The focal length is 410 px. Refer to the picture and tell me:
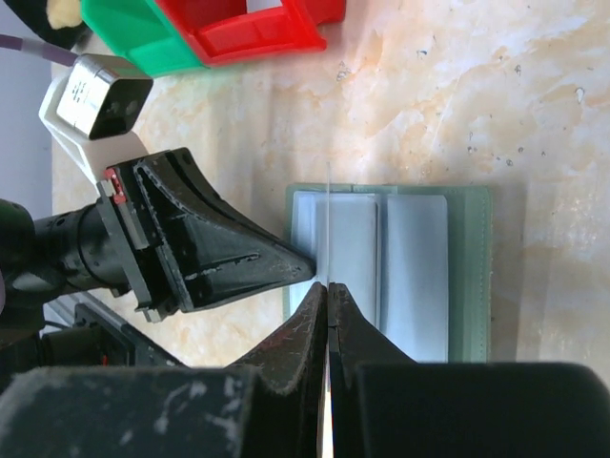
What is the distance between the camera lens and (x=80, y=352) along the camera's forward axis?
53.5 centimetres

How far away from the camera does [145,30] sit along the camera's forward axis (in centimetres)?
38.4

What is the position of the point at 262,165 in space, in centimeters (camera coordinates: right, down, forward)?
(-3.2, -4.9, 32.1)

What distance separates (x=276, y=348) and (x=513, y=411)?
6.1cm

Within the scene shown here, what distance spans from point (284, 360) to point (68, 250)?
24.1 centimetres

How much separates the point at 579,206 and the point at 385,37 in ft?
0.46

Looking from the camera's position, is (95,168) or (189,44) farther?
(189,44)

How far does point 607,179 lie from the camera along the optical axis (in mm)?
158

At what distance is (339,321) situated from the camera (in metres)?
0.10

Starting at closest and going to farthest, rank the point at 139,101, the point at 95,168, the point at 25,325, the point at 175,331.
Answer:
the point at 95,168 → the point at 139,101 → the point at 25,325 → the point at 175,331

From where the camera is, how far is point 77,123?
0.774 feet

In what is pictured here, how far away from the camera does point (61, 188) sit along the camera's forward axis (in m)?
0.70

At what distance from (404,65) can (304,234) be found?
12.0cm

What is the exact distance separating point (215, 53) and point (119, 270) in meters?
0.16

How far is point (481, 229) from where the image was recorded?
18.9cm

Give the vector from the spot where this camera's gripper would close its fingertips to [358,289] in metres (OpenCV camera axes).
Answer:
(0.022, 0.013, 0.086)

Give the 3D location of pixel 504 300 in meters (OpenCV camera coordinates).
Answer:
(0.096, 0.034, 0.190)

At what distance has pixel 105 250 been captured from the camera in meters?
0.27

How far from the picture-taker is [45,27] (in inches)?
21.73

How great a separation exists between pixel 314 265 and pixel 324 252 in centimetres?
1.2

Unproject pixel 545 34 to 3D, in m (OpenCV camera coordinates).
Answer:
(0.106, -0.086, 0.172)

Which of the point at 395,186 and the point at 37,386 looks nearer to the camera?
the point at 37,386

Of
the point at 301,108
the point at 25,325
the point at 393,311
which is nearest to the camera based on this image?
the point at 393,311

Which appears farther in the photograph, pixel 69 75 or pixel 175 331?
pixel 175 331

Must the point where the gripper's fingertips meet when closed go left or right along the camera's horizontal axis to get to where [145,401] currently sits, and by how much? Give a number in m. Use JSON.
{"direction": "left", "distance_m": 0.022}

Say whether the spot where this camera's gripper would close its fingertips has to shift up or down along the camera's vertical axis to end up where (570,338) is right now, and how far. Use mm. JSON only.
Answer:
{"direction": "down", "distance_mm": 26}

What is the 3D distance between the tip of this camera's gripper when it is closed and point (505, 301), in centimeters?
9.7
